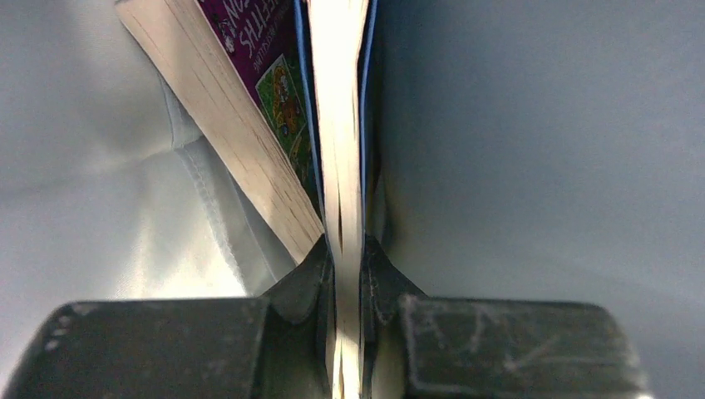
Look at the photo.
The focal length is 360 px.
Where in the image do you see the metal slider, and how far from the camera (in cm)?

I don't see a metal slider.

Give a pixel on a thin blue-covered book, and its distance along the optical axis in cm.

(345, 124), 8.8 centimetres

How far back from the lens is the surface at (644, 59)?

approximately 11.6 centimetres

